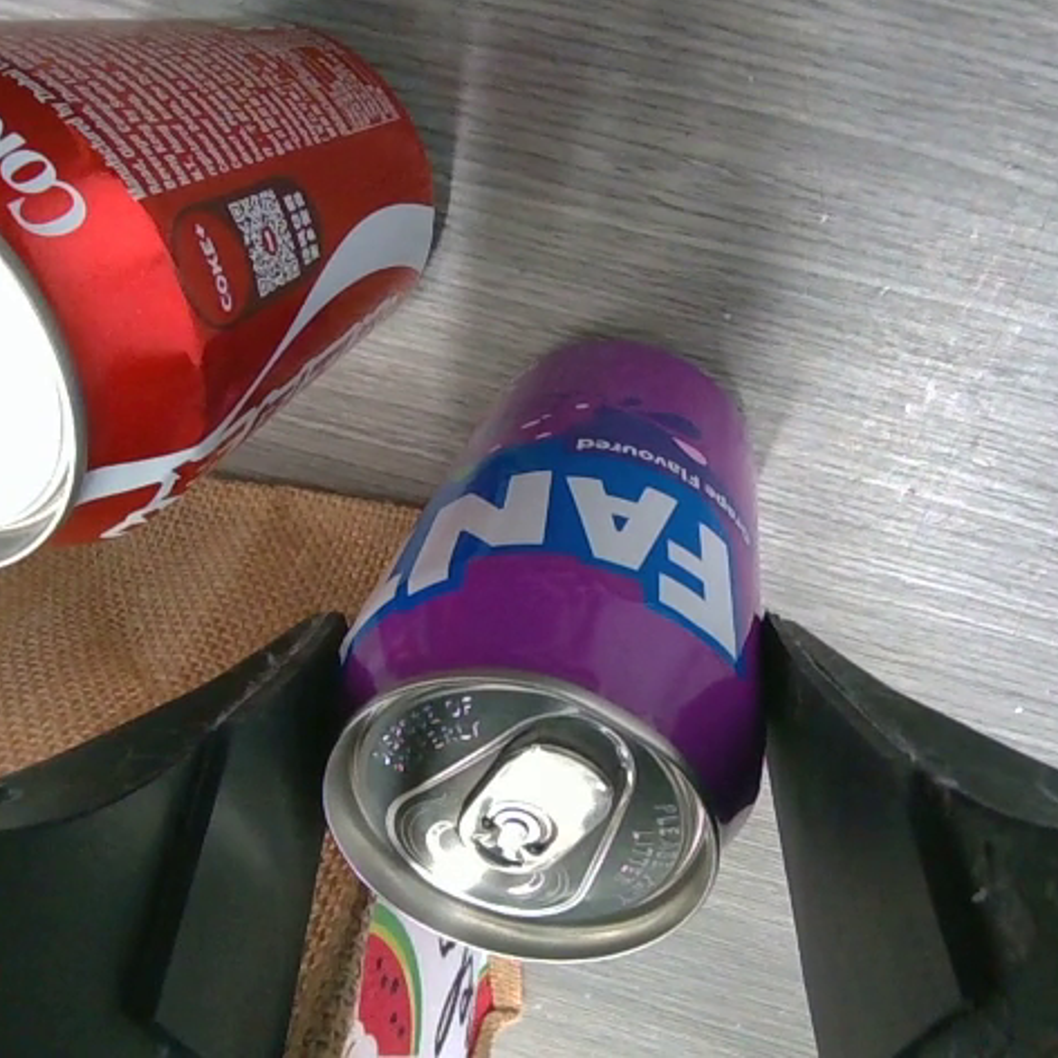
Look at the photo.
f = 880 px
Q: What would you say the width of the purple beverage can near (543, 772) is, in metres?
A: 0.055 metres.
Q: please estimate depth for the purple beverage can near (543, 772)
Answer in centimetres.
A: 11.1 centimetres.
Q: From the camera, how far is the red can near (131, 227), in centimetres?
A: 9.7 centimetres.
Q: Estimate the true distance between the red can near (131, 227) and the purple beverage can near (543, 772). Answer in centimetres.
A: 8.0 centimetres.
